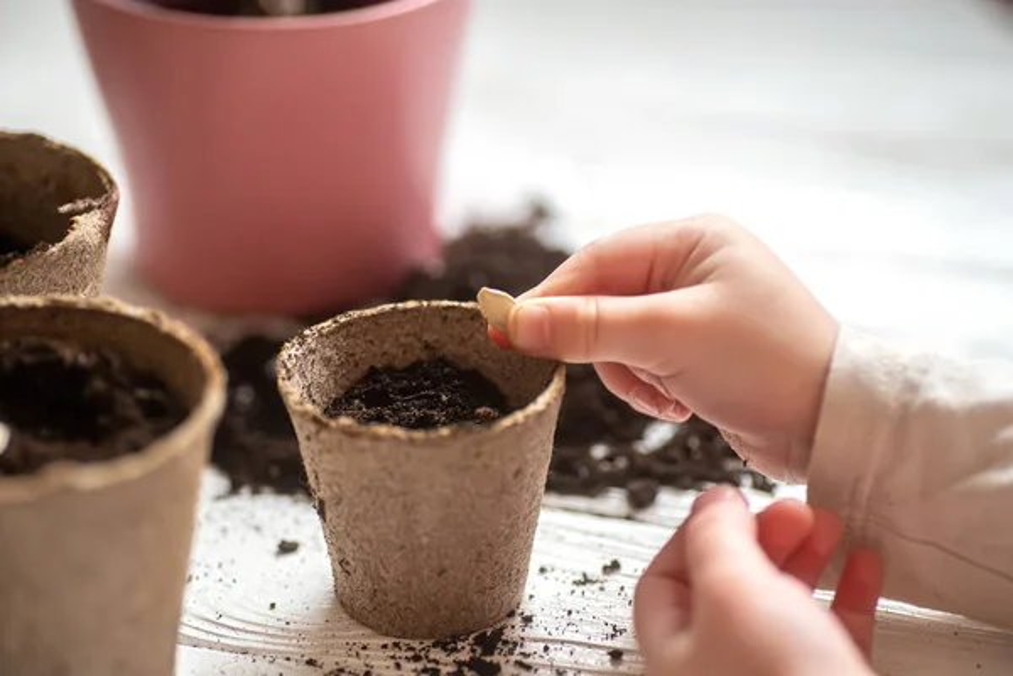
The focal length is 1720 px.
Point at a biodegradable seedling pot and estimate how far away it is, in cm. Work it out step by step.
Position in the image: (421, 482)
Endpoints: (387, 306), (458, 631)
Apparent size = sqrt((458 - 387)**2 + (631 - 306)**2) = 333 px
Actual size ~ 9.2 cm
Depth = focal length * actual size / apparent size = 1720 * 9.2 / 333 = 47.5 cm
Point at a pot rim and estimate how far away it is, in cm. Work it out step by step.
Position in the image: (389, 430)
Endpoints: (277, 369), (561, 396)
Apparent size = sqrt((561 - 277)**2 + (396 - 369)**2) = 285 px
Actual size ~ 7.7 cm
Depth = focal length * actual size / apparent size = 1720 * 7.7 / 285 = 46.5 cm
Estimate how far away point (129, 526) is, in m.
0.398
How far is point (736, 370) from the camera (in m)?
0.486
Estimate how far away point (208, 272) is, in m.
0.683
